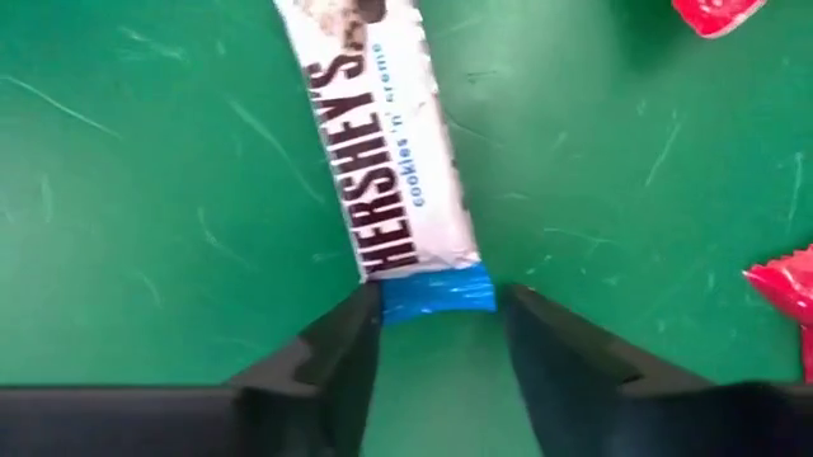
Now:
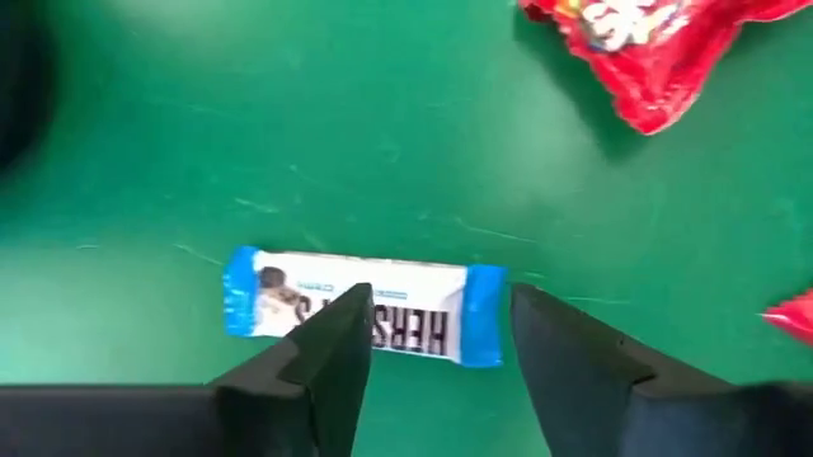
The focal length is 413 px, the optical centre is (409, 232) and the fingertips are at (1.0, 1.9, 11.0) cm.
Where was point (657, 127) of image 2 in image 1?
[717, 29]
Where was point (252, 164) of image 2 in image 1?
out of view
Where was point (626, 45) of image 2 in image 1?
out of view
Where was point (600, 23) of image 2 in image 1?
out of view
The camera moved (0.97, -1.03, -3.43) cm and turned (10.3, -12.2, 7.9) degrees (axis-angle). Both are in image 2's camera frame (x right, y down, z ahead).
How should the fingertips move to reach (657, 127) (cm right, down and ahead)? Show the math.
In image 1: (717, 29)
Lens distortion: small
Corrected for the turn = (717, 29) rotated by (-10.3, 12.2, -7.9) degrees = (812, 36)
Shift in x = 812 - 657 = 155 px
Pixels from centre = 812 - 409 = 403 px
Depth = (focal length * move right - pixels from centre * move ahead) / shift = (413 * 0.97 - 403 * (-3.43)) / 155 = (400.61 - (-1382.29)) / 155 = 1782.9 / 155 = 11.5 cm
Right of the camera = (x - centre x) * depth / focal length = (657 - 409) * 11.5 / 413 = 6.9 cm
Down from the camera = (y - centre y) * depth / focal length = (127 - 232) * 11.5 / 413 = -2.9 cm
Offset = (right, down, depth) - fingertips = (6.9, -2.9, 11.5) - (1.0, 1.9, 11.0) = (5.9, -4.8, 0.5) cm
Between the fingers? no
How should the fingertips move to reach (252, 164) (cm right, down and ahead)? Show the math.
In image 1: out of view, so can't triangulate
Depth ≈ 15.4 cm
Right of the camera = (x - centre x) * depth / focal length = (252 - 409) * 15.4 / 413 = -5.9 cm
Down from the camera = (y - centre y) * depth / focal length = (164 - 232) * 15.4 / 413 = -2.5 cm
Offset = (right, down, depth) - fingertips = (-5.9, -2.5, 15.4) - (1.0, 1.9, 11.0) = (-6.9, -4.4, 4.4) cm
Between the fingers? no
